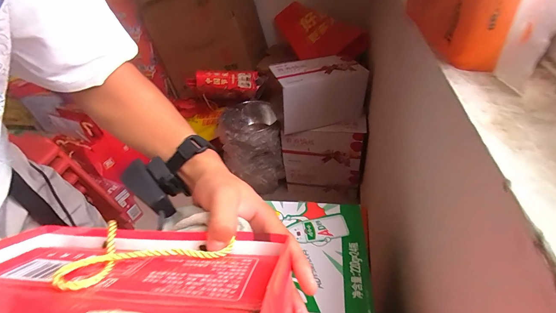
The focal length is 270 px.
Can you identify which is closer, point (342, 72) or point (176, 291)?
point (176, 291)

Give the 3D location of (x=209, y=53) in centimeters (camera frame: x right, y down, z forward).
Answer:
(-33.1, -50.2, 133.6)

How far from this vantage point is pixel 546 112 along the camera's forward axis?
0.24 metres

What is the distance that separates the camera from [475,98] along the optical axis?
26.1 centimetres

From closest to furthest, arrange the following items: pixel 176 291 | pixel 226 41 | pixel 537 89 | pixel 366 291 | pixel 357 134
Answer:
pixel 176 291
pixel 537 89
pixel 366 291
pixel 357 134
pixel 226 41

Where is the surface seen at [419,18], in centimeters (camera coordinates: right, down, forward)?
(26.0, -25.4, 49.7)

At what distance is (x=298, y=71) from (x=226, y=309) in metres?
0.98

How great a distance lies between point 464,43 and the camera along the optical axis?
1.182 ft

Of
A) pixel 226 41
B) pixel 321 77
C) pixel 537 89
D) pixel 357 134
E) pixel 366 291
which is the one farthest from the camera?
pixel 226 41

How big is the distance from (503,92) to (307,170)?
102.7 centimetres

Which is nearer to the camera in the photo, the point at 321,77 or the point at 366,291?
the point at 366,291

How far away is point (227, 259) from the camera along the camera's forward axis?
21.7 cm

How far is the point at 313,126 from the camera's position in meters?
1.15

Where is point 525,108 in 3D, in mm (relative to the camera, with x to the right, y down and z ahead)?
(222, -43, 242)

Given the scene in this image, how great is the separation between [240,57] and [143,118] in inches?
41.78

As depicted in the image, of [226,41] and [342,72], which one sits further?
[226,41]

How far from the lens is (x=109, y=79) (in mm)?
324

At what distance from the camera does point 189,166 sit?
0.29 m

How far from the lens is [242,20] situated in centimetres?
121.6

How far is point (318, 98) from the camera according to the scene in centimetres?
109.4

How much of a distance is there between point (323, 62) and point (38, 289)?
1.06 metres

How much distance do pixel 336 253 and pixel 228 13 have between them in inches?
45.05

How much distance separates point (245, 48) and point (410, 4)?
895 mm
